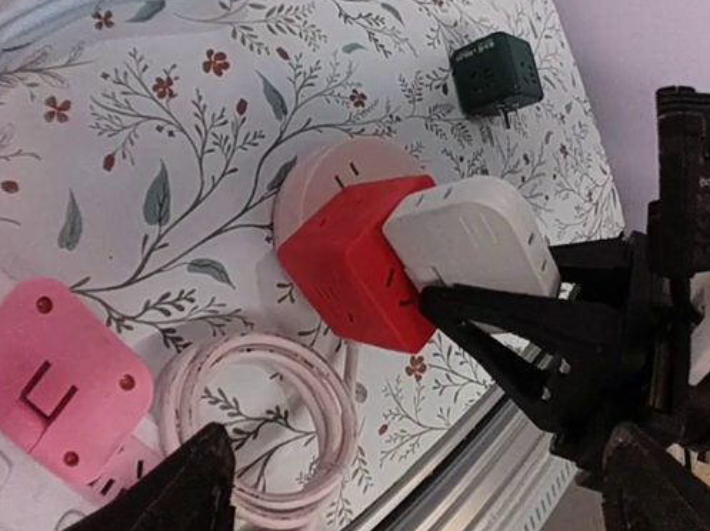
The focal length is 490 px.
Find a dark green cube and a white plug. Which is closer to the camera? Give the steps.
Dark green cube: at (496, 76), depth ≈ 38.4 cm
White plug: at (466, 236), depth ≈ 16.8 cm
Depths: 16.8 < 38.4
Closer: white plug
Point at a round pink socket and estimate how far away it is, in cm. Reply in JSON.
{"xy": [322, 174], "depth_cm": 24.6}
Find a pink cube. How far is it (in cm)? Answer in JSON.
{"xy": [45, 370], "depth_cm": 12.3}
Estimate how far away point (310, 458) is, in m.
0.240
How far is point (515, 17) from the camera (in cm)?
53.3
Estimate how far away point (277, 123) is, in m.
0.271
